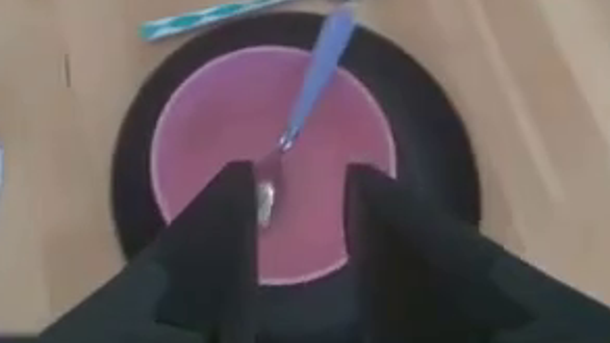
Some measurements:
From this vantage point, how far off is the spot at (552, 204) in cm? Digits only.
52.0

What's the as-the-crow-flies distance from the spot at (436, 96) to the spot at (488, 223) in cm? Digits only.
10.0

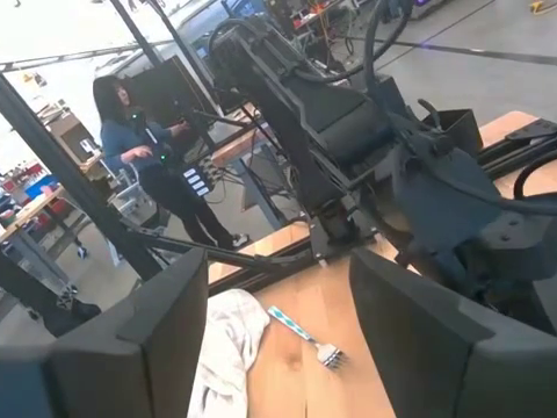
From this vantage point, how far off is the spot at (496, 31) in cm? Digits only.
402.7

What's the as-the-crow-flies distance from the spot at (252, 231) to the spot at (101, 282) in cm? Digits only.
198.0

